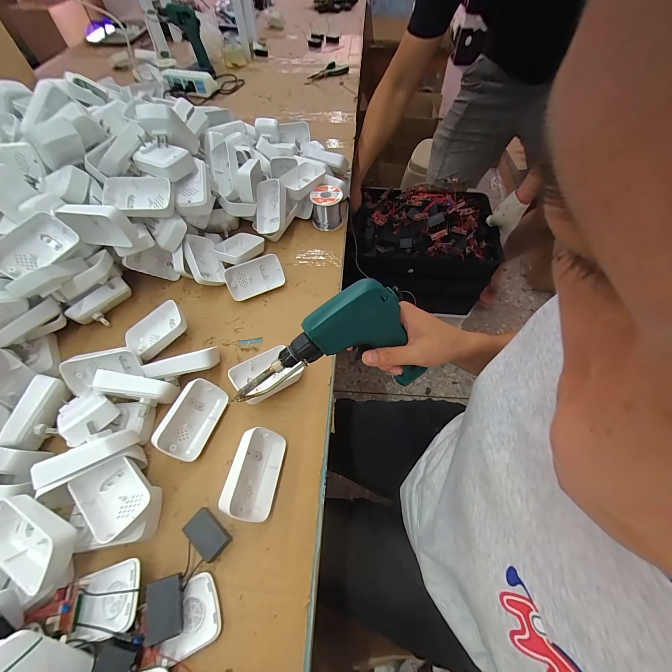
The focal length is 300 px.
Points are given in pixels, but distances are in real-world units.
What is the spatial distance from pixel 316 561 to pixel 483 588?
0.180 meters

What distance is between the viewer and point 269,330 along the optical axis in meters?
0.491

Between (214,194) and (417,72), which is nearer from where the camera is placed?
(214,194)

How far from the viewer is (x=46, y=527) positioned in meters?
0.293

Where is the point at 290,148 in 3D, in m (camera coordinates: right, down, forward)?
(-0.106, -0.430, 0.681)

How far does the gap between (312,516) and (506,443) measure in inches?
9.14

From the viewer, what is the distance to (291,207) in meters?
0.602

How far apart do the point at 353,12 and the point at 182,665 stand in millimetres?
2389

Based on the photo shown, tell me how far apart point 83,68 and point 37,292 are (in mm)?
1279

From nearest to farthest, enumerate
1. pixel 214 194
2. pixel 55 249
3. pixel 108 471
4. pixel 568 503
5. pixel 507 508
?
1. pixel 568 503
2. pixel 507 508
3. pixel 108 471
4. pixel 55 249
5. pixel 214 194

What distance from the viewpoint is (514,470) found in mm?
237

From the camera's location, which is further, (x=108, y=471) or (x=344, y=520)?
(x=344, y=520)

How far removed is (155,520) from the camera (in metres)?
0.347

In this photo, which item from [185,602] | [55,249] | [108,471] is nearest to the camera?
[185,602]

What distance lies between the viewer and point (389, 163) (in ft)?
5.202

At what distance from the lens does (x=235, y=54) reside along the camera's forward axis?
3.383ft

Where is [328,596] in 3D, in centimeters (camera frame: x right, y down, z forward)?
(-1.2, 41.2, 46.9)

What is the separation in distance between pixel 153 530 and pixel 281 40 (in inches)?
66.60

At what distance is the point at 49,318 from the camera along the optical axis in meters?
0.440

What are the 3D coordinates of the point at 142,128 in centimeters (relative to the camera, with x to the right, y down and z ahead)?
(-31.0, -33.2, 47.3)

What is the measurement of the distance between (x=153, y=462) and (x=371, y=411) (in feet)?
1.272

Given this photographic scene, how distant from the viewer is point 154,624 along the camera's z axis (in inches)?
11.04

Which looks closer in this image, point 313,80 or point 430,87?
point 313,80
